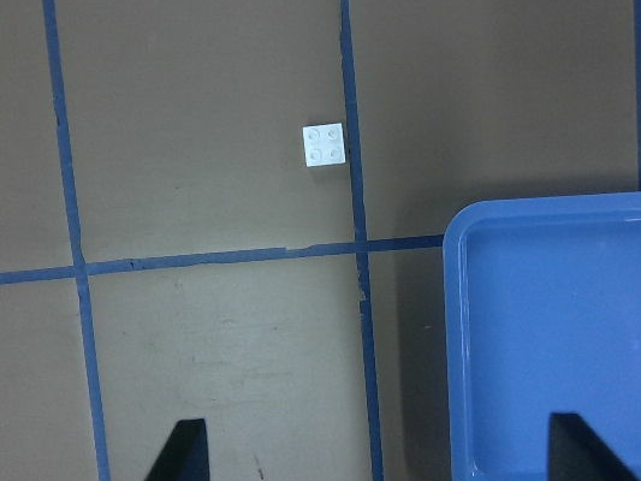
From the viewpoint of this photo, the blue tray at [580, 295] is 472 mm away.
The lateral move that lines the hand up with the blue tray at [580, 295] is 197 mm to the right.
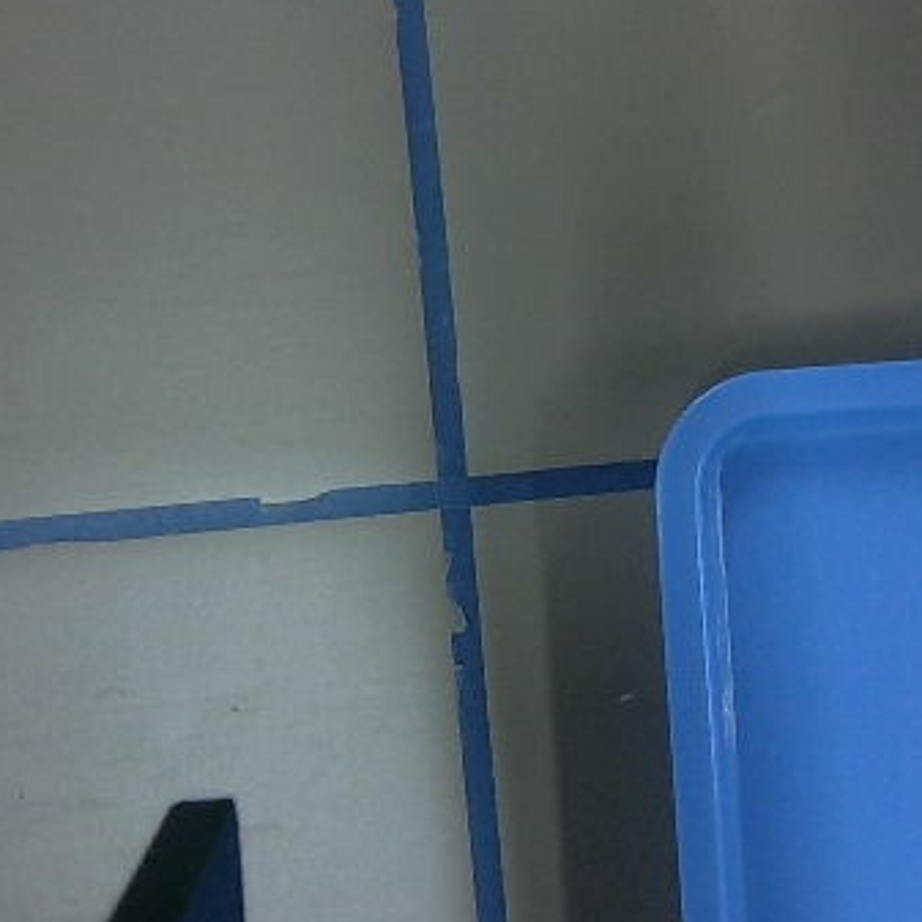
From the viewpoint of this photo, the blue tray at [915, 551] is 424 mm away.
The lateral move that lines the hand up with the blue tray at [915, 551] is 118 mm to the right.
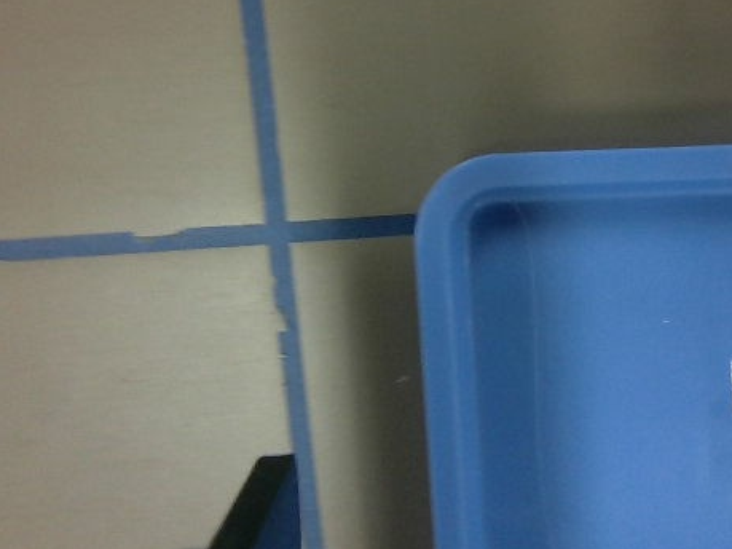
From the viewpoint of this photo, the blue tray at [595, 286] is 349 mm away.
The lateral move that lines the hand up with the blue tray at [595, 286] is 50 mm to the right.
